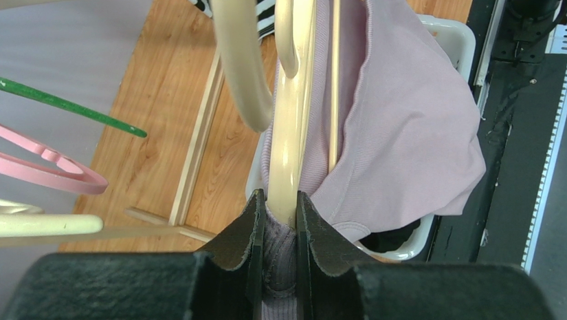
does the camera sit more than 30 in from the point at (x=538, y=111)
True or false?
false
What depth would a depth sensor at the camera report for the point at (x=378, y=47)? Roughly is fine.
10 in
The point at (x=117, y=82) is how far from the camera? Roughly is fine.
28 in
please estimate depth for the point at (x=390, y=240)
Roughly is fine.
14 in
